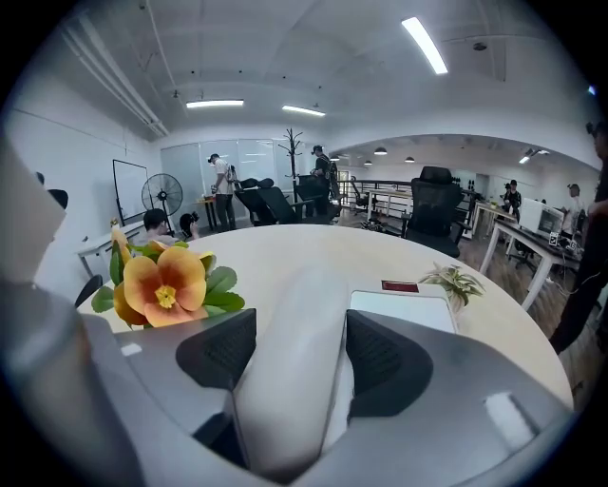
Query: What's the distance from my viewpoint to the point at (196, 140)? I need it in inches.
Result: Estimated at 113.2in.
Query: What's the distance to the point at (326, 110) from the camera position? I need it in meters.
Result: Roughly 3.981m from the viewpoint.
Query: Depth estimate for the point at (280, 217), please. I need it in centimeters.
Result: Somewhere near 165.8cm.
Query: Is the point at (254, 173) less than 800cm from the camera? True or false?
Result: True
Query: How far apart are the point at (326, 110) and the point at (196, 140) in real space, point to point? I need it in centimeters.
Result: It's about 428.5cm.
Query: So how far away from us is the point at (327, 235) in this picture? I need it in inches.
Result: Its depth is about 18.4in.
